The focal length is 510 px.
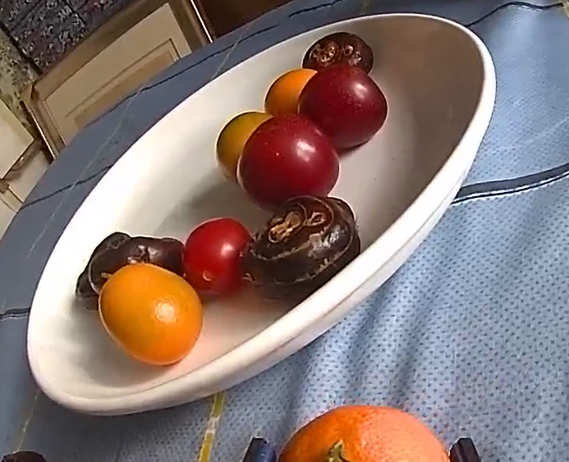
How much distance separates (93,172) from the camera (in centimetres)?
49.3

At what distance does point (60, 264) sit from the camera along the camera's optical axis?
11.04 inches

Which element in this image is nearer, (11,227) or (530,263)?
(530,263)

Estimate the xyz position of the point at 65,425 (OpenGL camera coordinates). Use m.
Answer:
(-0.116, -0.093, -0.229)

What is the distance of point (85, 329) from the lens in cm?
23.9

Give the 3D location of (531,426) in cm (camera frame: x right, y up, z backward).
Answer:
(6.3, -4.9, -11.1)

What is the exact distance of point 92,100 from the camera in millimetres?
1306

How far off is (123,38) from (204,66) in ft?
2.602

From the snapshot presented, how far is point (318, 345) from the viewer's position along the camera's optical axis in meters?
0.168

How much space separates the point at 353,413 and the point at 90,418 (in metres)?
0.165

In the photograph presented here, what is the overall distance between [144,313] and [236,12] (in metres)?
1.105

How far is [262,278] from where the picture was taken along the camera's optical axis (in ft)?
0.561

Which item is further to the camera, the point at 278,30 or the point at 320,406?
the point at 278,30

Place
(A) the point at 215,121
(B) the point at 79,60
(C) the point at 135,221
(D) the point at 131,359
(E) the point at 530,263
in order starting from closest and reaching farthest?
(E) the point at 530,263 → (D) the point at 131,359 → (C) the point at 135,221 → (A) the point at 215,121 → (B) the point at 79,60

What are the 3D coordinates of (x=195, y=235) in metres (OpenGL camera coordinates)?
(-0.035, -0.001, -0.195)

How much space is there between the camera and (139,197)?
0.321 metres

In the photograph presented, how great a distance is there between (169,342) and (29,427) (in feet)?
0.484

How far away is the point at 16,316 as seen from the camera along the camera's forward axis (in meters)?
0.370

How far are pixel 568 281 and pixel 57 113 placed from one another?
1488 millimetres

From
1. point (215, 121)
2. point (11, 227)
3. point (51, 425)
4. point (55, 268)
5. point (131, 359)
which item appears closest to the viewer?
point (131, 359)

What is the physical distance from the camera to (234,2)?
111.7cm

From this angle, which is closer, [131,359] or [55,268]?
[131,359]

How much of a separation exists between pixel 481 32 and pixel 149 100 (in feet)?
1.293
